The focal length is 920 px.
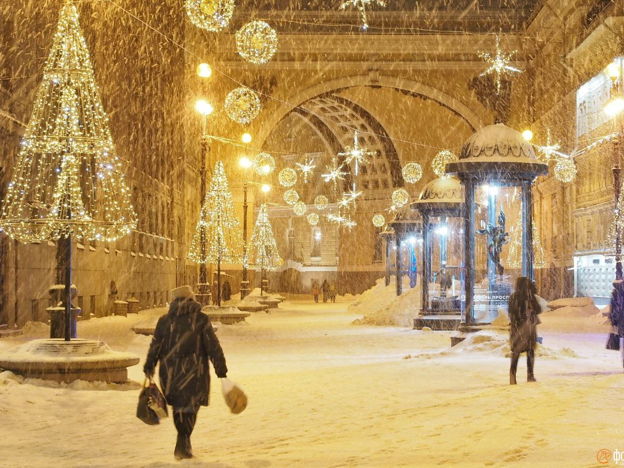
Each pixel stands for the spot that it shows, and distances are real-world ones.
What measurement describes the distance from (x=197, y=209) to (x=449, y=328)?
2784 cm

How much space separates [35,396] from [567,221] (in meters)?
33.0

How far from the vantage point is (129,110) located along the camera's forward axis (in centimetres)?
3474

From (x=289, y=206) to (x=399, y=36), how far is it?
101ft

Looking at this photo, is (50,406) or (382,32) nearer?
(50,406)

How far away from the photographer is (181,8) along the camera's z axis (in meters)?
42.3

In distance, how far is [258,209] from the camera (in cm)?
6936

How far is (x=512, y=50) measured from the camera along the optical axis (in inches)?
1739

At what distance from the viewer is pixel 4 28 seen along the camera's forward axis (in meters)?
21.5

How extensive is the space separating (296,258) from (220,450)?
2589 inches

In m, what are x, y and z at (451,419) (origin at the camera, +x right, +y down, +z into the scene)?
(1.38, 1.83, 9.10)

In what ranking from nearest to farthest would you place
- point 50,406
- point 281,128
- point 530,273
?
1. point 50,406
2. point 530,273
3. point 281,128

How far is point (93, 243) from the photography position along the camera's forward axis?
2841cm

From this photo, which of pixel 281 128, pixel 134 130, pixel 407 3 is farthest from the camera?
pixel 281 128

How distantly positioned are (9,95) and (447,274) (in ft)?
55.7

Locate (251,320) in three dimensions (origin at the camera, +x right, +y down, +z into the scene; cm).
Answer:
(-210, 296, 3178)

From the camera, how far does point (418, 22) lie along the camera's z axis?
43.5 m

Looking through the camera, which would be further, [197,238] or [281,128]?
[281,128]

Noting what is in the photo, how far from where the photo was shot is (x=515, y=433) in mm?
8074

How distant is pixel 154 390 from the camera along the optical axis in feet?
24.2

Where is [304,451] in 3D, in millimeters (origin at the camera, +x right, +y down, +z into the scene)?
(-60, 1823, 7724)

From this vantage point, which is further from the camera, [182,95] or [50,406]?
[182,95]

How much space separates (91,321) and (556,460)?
22295 mm
